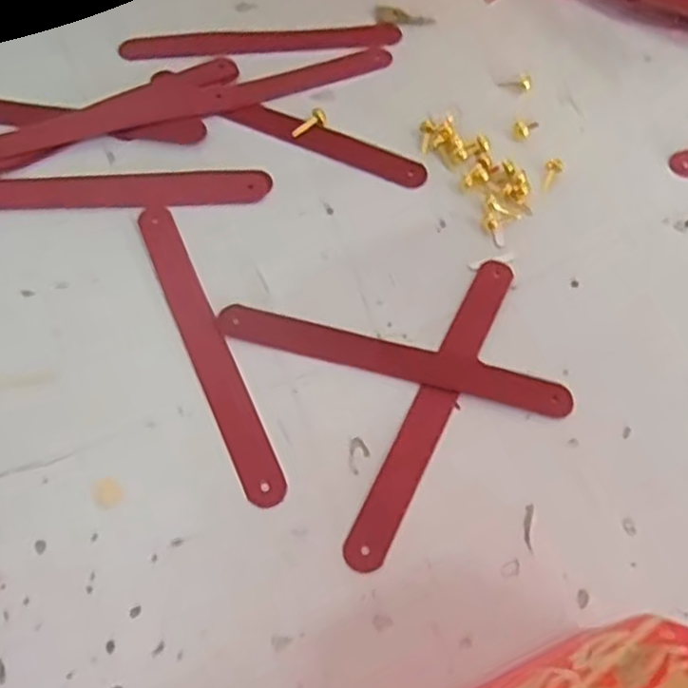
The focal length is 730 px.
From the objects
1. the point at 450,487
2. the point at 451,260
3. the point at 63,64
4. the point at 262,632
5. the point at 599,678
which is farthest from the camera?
the point at 63,64

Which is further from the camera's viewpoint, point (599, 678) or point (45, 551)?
point (45, 551)

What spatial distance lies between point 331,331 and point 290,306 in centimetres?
1.9

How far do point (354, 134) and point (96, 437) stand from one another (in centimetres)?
16.8

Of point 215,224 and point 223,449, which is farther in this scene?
point 215,224

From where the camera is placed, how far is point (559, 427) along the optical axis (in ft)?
0.852

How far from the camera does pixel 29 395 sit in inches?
10.22

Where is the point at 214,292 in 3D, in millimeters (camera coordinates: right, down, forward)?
(-50, -20, 279)

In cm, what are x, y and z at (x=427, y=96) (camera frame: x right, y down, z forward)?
(3.8, -11.3, 33.3)

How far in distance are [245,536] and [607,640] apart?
112 millimetres

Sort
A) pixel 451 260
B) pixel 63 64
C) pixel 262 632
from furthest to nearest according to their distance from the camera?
pixel 63 64, pixel 451 260, pixel 262 632

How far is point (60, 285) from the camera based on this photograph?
27.8 centimetres

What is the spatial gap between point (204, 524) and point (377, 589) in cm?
6.0

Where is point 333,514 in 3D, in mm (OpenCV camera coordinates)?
(-4, 57, 242)

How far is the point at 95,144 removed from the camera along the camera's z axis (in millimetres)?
311

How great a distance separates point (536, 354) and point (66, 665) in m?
0.188

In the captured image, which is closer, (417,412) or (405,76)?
(417,412)

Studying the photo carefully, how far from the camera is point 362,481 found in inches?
9.74

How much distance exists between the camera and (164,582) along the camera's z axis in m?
0.229

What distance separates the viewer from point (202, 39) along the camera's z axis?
34.7cm

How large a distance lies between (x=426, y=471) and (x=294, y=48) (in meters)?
0.213

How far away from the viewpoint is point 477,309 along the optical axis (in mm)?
282

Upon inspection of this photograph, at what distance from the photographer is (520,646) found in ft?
0.738
